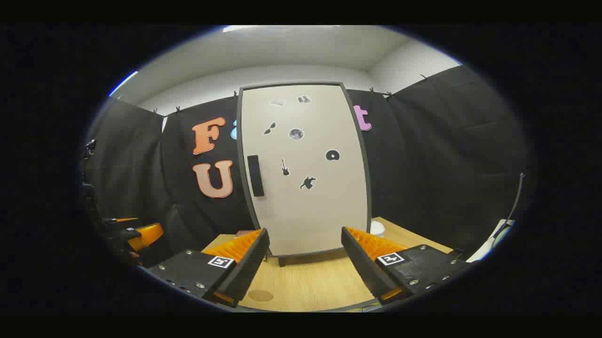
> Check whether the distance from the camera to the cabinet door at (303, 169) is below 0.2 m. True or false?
false
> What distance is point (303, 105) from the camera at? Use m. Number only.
0.371
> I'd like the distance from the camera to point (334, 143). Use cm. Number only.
38.1
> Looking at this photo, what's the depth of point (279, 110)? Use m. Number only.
0.368
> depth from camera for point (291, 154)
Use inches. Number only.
15.1
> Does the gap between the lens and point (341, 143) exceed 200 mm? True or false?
true
